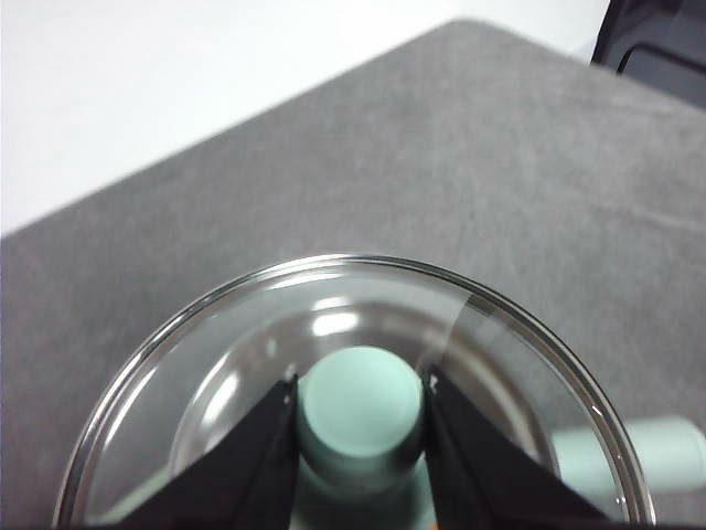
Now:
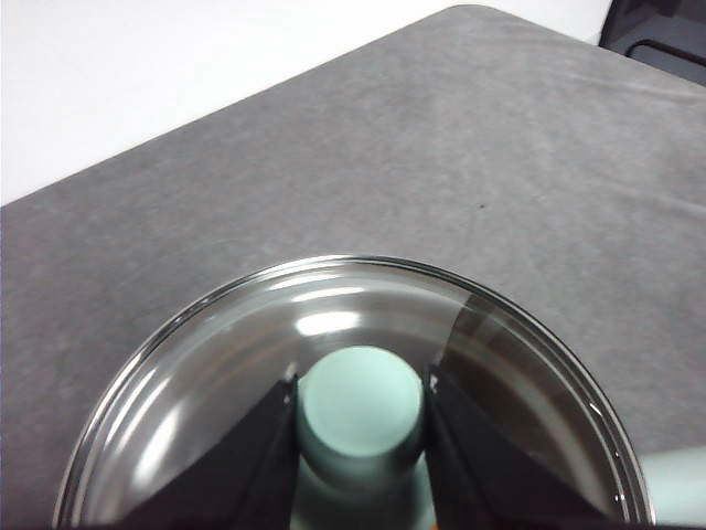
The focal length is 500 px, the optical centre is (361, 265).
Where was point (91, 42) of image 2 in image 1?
[125, 68]
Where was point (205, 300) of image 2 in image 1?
moved
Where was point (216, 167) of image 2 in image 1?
[234, 178]
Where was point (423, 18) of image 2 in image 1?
[423, 34]
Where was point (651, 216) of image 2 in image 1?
[623, 226]
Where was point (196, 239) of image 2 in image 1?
[218, 244]
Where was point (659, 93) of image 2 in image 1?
[639, 109]
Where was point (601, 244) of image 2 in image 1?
[577, 251]
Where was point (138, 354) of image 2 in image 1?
moved
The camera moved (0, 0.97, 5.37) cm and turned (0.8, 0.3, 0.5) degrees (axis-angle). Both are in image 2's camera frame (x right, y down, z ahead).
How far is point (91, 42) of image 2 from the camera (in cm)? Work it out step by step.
In image 1: (125, 68)
Lens distortion: small
Without the rotation = (125, 68) rotated by (-0.8, -0.3, -0.5) degrees = (121, 78)
Parallax in y = 78 - 42 = 36 px
Pixels from centre = 78 - 265 = -187 px
Depth = (focal length * move down - pixels from centre * move ahead) / parallax = (500 * 0.97 - (-187) * 5.37) / 36 = (485 - (-1004.19)) / 36 = 1489.19 / 36 = 41.4 cm
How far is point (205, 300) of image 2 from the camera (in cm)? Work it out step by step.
In image 1: it moved, so can't triangulate
Depth by eye ~ 17.9 cm
